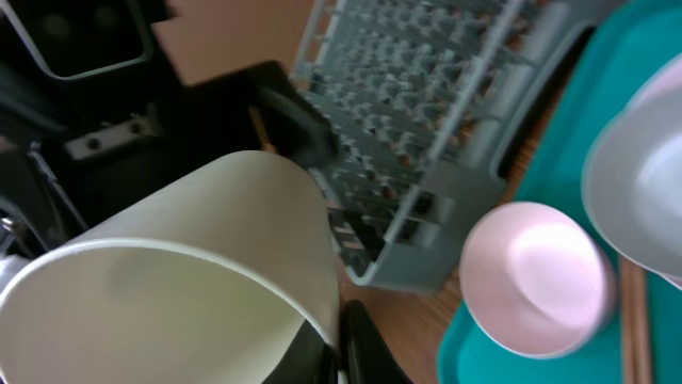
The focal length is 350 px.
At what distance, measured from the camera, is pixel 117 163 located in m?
0.164

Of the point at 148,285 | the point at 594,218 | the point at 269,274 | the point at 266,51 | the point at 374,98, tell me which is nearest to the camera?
the point at 269,274

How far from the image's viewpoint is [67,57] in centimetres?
14.0

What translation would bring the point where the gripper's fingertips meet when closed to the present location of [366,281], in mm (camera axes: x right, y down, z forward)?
(30, 60, 268)

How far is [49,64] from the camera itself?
0.138 m

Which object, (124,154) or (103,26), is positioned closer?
(103,26)

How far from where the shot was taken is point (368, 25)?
0.633 metres

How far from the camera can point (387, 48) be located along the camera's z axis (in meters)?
0.571

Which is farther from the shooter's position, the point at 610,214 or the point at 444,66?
the point at 444,66

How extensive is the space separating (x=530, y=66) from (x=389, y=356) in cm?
31.4

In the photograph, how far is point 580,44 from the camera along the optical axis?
0.300 metres

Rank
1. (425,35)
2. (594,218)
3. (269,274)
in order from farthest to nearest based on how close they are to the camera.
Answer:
(425,35) > (594,218) > (269,274)

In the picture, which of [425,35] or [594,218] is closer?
[594,218]

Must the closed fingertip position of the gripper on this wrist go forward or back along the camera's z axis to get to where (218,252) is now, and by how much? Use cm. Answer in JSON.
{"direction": "back", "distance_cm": 3.6}

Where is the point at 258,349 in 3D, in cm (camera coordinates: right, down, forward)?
(-2.6, 5.2, 11.2)

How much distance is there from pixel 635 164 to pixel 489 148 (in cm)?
10.8

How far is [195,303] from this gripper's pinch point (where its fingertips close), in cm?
5.0

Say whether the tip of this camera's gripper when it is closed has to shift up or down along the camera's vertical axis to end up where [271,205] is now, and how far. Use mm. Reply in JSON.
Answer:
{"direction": "up", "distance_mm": 31}

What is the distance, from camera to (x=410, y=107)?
0.493 meters

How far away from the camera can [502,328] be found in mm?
296

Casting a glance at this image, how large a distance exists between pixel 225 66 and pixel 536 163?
696 mm

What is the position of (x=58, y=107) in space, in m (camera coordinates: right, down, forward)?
(-0.120, -0.036, 0.147)

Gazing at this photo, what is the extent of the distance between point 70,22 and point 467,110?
0.274 m

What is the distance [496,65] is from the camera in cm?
29.5

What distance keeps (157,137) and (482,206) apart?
12.08 inches

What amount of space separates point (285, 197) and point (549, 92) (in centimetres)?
32.2

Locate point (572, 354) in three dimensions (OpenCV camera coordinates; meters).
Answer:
(0.189, 0.132, 0.276)
